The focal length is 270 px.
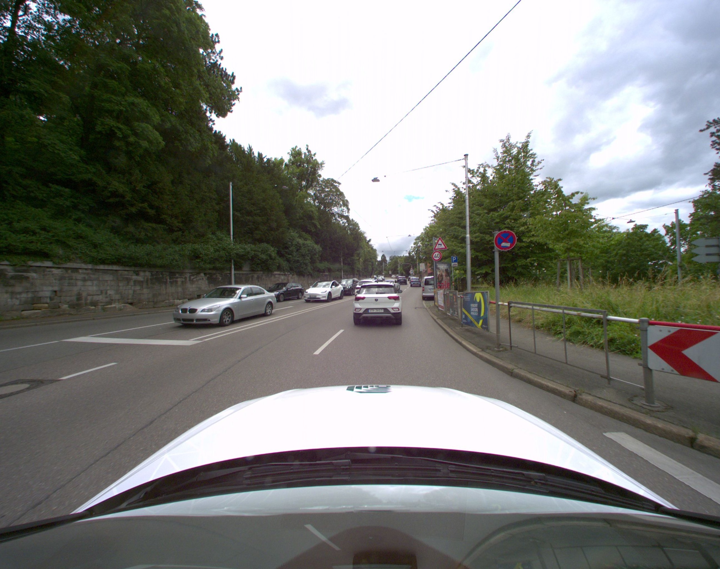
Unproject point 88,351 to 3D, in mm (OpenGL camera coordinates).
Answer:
(-6469, -1573, -6300)

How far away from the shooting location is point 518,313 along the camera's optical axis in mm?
8661

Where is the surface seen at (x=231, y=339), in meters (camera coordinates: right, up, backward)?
(-3.65, -1.54, -7.38)

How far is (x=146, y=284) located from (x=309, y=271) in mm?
18051

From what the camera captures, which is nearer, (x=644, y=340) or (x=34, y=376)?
(x=644, y=340)

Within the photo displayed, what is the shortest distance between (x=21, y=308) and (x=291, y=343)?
11.5 metres

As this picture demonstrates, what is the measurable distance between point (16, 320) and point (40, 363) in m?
8.01

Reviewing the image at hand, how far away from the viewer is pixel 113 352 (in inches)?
246

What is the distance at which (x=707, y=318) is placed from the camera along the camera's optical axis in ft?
15.6

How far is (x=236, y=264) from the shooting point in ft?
67.6

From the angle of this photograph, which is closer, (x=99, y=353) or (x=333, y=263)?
(x=99, y=353)

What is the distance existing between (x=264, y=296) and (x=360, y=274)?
160 ft

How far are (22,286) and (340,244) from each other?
3557 cm

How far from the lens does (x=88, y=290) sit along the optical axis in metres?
12.1

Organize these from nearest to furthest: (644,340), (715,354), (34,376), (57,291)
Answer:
(715,354) < (644,340) < (34,376) < (57,291)

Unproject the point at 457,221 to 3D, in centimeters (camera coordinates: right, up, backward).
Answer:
(722, 470, -2094)

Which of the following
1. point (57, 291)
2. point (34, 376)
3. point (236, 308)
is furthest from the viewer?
point (57, 291)

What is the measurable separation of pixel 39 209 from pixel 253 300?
10632 mm

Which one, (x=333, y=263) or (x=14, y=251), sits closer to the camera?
(x=14, y=251)

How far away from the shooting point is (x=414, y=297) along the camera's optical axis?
23.8 metres

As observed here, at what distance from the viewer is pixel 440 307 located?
1258 cm

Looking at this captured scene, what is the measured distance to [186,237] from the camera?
17.1m

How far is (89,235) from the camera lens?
12.2m
